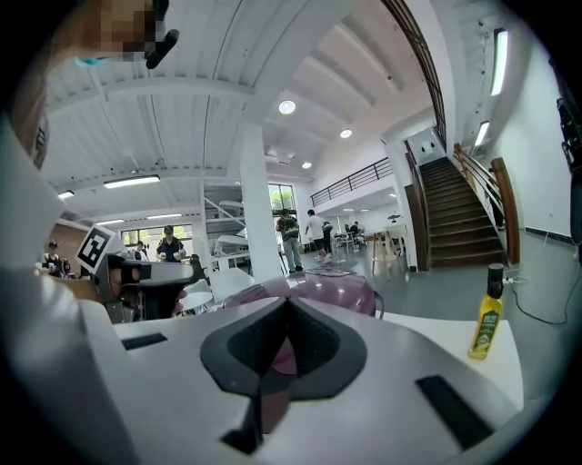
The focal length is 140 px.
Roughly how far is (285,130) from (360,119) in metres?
3.846

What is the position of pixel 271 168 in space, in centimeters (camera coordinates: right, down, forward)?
(-107.5, -346.5, 729.3)

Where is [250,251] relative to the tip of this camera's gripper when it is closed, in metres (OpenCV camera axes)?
(-0.427, 0.175, 1.338)

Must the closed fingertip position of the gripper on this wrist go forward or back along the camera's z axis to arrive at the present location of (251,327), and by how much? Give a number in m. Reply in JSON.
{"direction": "back", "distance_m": 0.031}

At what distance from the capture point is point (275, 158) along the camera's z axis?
21.675 feet

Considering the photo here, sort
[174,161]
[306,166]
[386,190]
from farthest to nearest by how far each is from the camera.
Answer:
1. [306,166]
2. [386,190]
3. [174,161]

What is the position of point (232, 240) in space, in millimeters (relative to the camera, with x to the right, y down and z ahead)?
(-664, 116, 1495)

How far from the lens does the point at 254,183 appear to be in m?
1.464

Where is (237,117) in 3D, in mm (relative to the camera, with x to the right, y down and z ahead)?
(-772, -1649, 1605)

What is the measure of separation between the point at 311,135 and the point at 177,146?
642.2 centimetres

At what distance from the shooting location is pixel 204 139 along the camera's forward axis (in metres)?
1.823

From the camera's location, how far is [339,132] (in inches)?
244.73

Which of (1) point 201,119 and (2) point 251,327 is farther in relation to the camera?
(1) point 201,119

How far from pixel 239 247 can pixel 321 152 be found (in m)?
8.267

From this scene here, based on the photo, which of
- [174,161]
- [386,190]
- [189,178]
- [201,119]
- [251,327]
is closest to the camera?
[251,327]

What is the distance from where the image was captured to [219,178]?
277.6cm

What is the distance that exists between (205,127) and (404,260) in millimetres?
4330

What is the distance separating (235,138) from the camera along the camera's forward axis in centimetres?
199.5

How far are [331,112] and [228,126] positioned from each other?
5.589 metres

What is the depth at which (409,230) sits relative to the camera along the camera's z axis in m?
1.697

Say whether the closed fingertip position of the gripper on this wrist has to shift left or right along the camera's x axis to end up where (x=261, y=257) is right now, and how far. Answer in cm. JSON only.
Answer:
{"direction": "left", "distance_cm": 29.8}

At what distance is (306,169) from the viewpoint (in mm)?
8365

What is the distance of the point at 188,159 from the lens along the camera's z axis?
7.081 feet

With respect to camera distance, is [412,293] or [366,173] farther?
[366,173]

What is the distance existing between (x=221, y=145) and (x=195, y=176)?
3.315 feet

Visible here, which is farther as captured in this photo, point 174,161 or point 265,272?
point 174,161

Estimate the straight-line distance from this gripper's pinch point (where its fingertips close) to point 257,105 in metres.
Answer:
1.981
